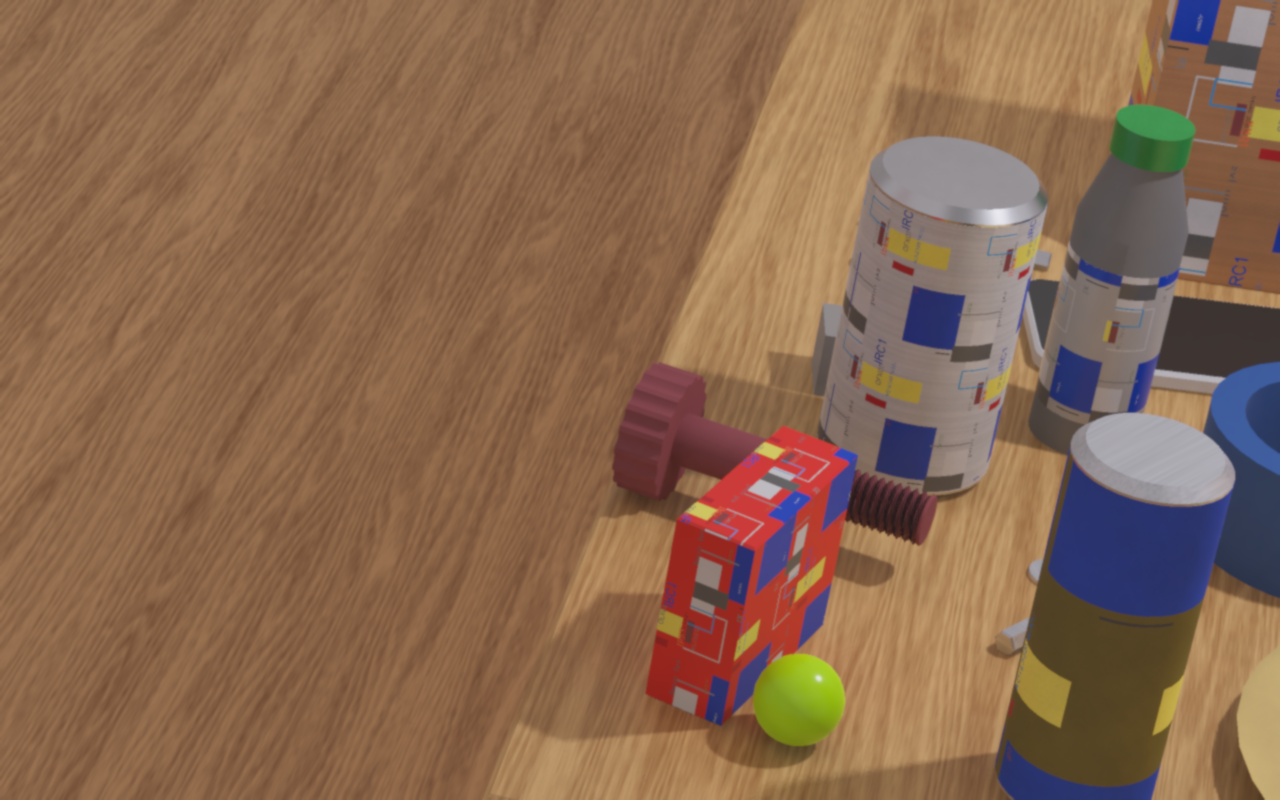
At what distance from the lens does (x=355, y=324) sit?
112.01 inches

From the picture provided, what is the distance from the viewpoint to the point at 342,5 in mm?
3326

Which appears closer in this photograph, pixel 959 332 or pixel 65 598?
pixel 959 332

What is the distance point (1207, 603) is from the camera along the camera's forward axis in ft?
4.693

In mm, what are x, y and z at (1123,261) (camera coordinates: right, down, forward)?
(181, -52, 1468)

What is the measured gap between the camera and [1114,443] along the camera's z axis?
1.245m

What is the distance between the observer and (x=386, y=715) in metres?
2.420

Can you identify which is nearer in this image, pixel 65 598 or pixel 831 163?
pixel 831 163

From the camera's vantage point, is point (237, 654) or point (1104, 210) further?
point (237, 654)

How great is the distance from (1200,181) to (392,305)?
131.1 centimetres

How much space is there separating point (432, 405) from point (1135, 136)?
53.22 inches

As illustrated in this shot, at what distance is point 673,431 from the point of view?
1416mm

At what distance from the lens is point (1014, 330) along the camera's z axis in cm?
144.4

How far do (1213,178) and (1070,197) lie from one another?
93 millimetres

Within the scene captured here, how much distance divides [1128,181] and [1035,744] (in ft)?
0.889

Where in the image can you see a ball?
(798, 700)

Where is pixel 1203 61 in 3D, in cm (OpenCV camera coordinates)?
(23.1, -13.9, 160.8)

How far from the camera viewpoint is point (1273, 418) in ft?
4.905
